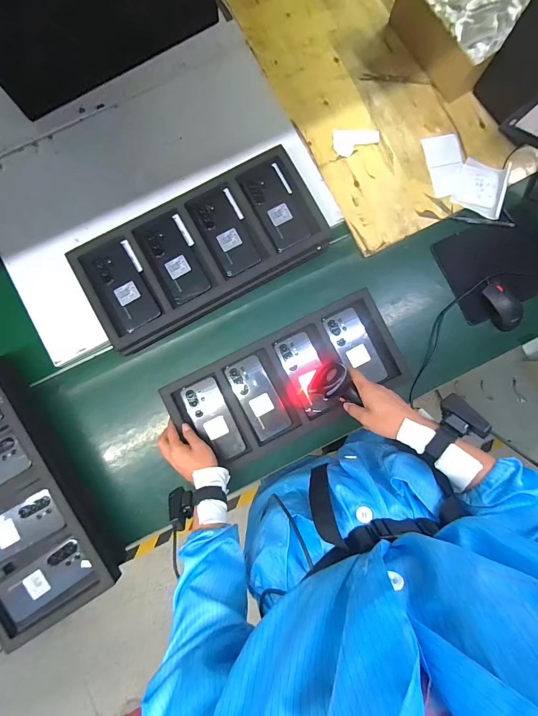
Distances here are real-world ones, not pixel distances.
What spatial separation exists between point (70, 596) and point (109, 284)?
584mm

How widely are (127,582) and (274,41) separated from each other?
6.762 ft

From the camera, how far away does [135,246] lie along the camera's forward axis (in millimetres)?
647

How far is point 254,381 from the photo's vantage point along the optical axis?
686 millimetres

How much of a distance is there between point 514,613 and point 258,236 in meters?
0.635

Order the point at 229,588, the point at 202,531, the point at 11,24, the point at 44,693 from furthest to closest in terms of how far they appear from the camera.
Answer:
the point at 44,693 → the point at 11,24 → the point at 202,531 → the point at 229,588

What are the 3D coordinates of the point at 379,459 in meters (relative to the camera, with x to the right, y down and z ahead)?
(0.185, 0.171, 0.547)

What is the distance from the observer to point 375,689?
0.201 meters

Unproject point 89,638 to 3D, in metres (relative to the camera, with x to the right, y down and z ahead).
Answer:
(-0.802, 1.255, 1.451)

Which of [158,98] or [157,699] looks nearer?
[157,699]

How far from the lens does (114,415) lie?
71.9 cm

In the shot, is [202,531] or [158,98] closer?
[202,531]

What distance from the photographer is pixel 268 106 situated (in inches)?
28.79

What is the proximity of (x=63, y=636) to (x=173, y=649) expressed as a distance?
1.568 m

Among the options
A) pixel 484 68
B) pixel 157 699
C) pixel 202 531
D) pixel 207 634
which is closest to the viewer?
pixel 157 699

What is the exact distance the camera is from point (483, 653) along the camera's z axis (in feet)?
0.691

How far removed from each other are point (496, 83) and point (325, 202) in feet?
1.432

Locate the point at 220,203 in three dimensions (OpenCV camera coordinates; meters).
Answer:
(-0.098, -0.315, 0.660)

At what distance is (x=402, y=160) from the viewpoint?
29.21 inches

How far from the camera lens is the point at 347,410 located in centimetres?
57.6

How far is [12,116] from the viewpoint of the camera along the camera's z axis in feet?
2.352

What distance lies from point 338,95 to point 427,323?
1.847ft

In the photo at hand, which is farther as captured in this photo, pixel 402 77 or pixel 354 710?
pixel 402 77
